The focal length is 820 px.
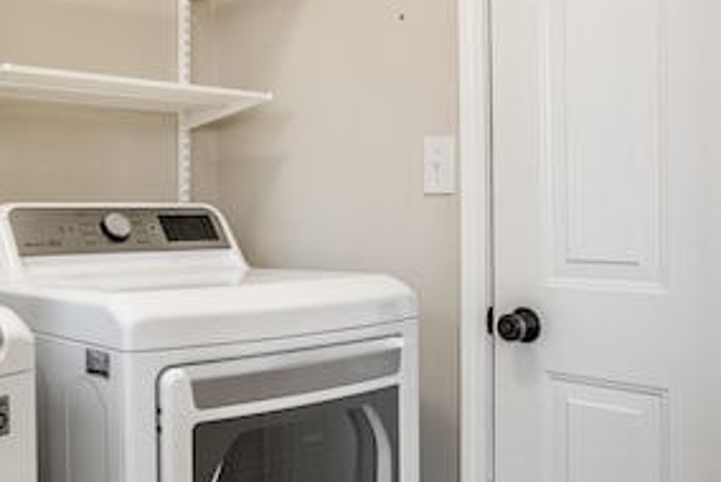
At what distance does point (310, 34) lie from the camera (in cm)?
208

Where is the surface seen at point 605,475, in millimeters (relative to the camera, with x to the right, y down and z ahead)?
(425, 425, 1634)

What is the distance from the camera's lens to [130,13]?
6.98 ft

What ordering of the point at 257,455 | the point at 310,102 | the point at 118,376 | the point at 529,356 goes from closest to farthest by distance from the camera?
the point at 118,376, the point at 257,455, the point at 529,356, the point at 310,102

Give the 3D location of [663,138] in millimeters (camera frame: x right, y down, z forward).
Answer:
(501, -178, 1550)

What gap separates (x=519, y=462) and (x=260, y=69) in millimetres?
1165

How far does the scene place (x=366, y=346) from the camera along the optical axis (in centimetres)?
153

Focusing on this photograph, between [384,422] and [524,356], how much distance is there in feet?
1.08

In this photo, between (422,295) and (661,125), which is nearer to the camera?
(661,125)

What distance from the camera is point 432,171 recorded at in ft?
6.06

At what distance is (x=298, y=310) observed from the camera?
1.41 metres

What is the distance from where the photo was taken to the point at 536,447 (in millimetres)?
1719

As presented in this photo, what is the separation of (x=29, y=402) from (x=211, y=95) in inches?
41.1

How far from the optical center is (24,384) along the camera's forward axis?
1098 mm

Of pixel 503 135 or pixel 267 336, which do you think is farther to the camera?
pixel 503 135

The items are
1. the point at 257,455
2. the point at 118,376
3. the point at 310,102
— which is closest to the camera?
the point at 118,376

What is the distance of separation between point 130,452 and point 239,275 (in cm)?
68

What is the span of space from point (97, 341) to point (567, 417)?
92cm

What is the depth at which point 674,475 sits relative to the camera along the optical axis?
156cm

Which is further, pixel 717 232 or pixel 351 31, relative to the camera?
pixel 351 31

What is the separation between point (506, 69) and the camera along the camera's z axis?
5.69 ft

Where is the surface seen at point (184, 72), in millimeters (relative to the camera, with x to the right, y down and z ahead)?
(-499, -477, 2252)

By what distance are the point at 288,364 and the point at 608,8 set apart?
0.87 m
